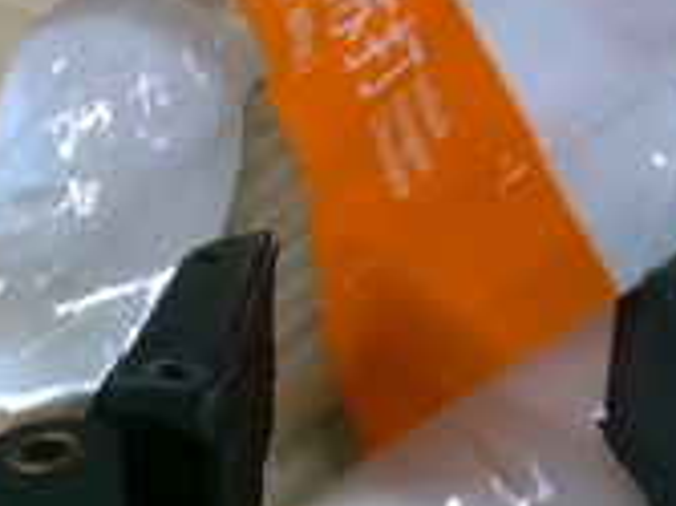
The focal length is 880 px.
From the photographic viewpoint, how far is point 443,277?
12.2 centimetres

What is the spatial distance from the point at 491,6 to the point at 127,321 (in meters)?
0.078

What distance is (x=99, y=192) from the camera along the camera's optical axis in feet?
0.542

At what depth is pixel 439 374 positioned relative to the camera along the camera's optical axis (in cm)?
11.9

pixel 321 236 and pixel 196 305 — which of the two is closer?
pixel 196 305

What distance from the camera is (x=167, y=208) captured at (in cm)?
15.7

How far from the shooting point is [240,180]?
152 mm

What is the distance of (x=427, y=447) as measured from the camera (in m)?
0.112

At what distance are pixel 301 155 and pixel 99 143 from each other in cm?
4.6

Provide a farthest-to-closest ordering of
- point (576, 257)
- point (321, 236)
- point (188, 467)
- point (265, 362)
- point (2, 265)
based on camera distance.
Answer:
point (2, 265)
point (321, 236)
point (576, 257)
point (265, 362)
point (188, 467)

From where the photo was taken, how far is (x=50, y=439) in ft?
0.233

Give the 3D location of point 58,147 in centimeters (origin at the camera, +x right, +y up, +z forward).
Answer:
(-5.4, 2.1, 17.2)

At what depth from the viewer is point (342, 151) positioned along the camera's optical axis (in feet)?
0.461

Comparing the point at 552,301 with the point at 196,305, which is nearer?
the point at 196,305

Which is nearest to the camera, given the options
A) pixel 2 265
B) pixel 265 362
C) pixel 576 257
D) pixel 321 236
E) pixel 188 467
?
pixel 188 467

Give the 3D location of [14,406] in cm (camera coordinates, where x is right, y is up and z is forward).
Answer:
(-5.7, -2.7, 15.7)

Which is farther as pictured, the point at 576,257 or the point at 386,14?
the point at 386,14

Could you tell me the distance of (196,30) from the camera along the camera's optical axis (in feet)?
0.560

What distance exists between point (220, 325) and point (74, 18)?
12.1 cm

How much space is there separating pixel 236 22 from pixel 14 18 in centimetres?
14.0

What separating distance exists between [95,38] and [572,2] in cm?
9.6

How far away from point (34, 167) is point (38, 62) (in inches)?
0.93

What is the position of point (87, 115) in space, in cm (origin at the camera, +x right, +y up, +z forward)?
(-4.9, 2.7, 17.2)
